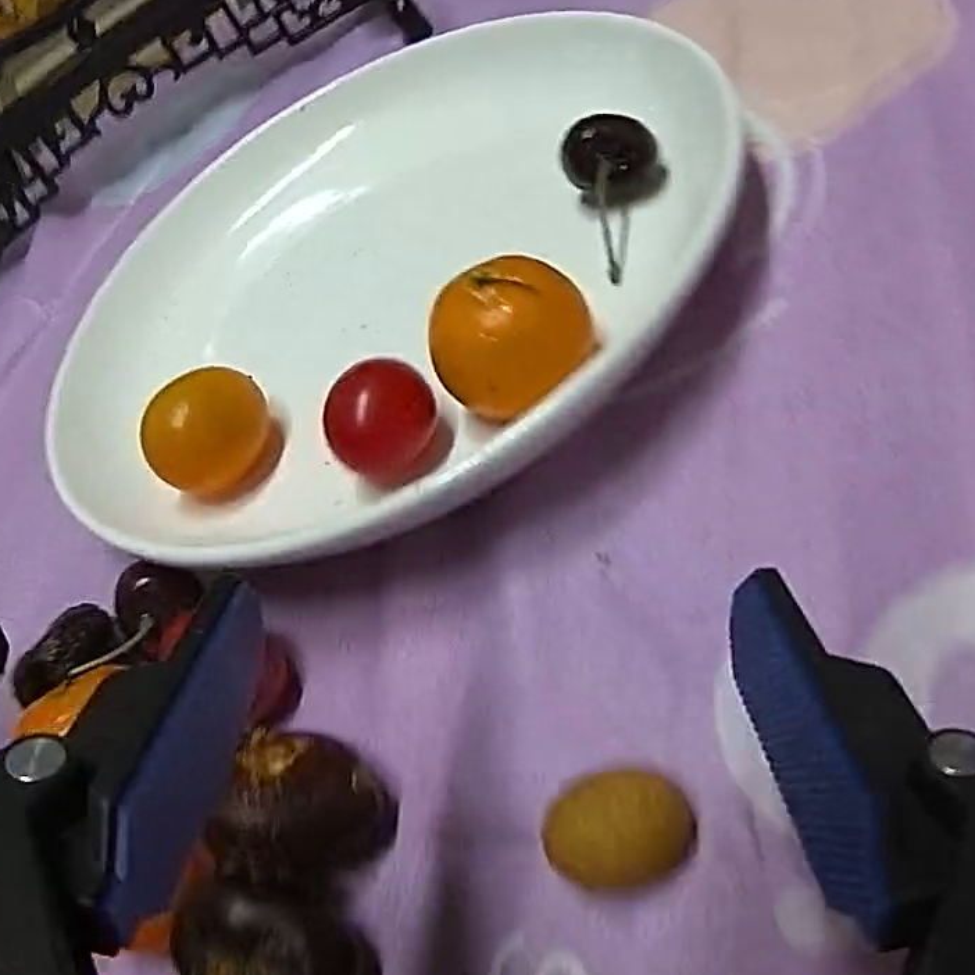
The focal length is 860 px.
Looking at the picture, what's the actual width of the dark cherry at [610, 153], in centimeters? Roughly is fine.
I'd say 3 centimeters.

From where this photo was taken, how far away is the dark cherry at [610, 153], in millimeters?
Roughly 250 millimeters.

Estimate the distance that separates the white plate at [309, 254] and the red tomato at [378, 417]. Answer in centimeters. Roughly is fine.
Close to 14 centimeters.

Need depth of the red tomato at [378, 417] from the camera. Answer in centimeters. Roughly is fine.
That's 21 centimeters.

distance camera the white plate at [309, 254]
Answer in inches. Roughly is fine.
Roughly 13 inches from the viewpoint.

